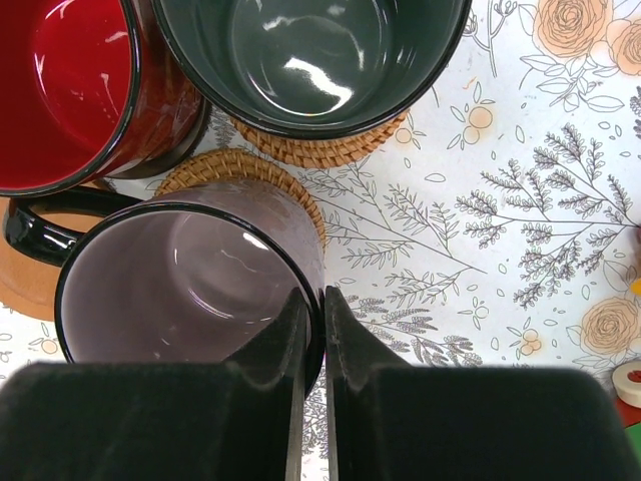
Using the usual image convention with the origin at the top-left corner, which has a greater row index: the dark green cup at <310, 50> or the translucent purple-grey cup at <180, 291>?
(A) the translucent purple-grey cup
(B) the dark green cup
A
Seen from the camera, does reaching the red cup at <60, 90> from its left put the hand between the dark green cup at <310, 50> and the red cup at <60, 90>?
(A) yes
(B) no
B
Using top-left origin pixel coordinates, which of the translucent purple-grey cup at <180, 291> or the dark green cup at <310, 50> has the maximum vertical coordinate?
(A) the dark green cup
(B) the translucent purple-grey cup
B
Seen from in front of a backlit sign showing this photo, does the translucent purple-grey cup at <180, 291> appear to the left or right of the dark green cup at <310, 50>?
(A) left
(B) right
A
